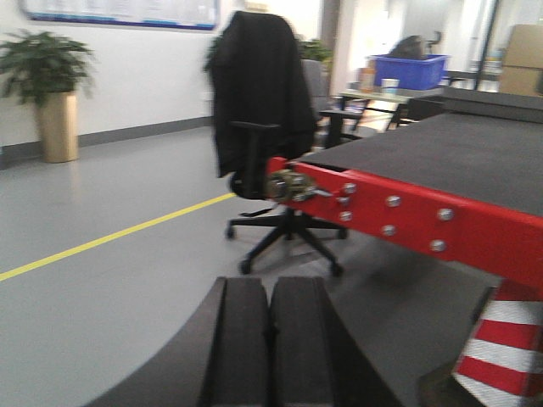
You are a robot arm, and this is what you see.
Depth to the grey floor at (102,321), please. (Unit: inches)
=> 60.2 inches
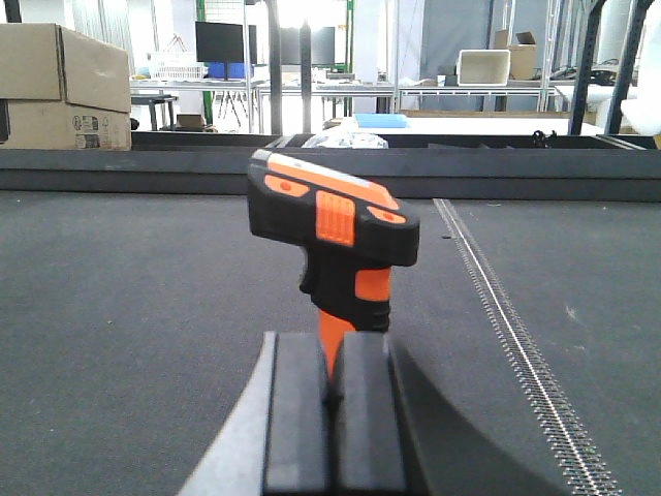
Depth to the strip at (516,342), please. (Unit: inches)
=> 17.7 inches
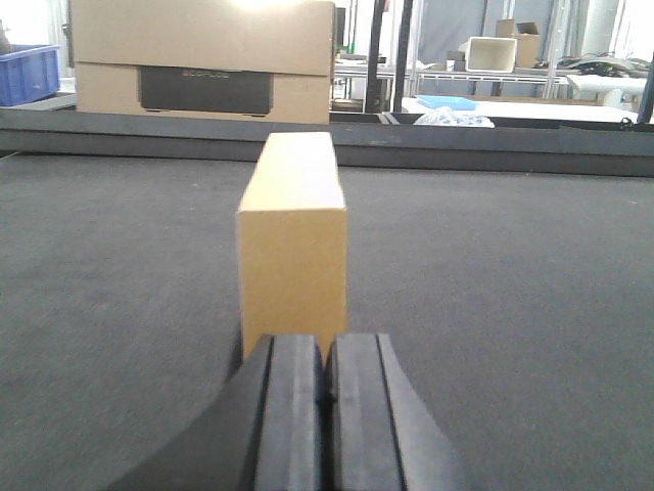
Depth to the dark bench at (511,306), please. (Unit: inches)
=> 18.8 inches
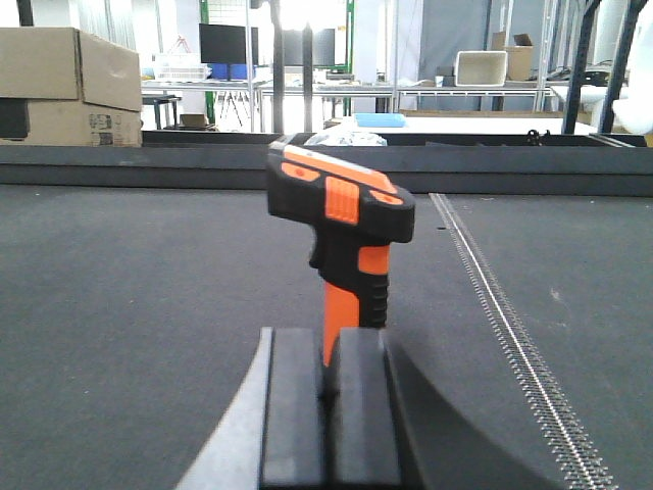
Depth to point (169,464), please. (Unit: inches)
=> 12.5 inches
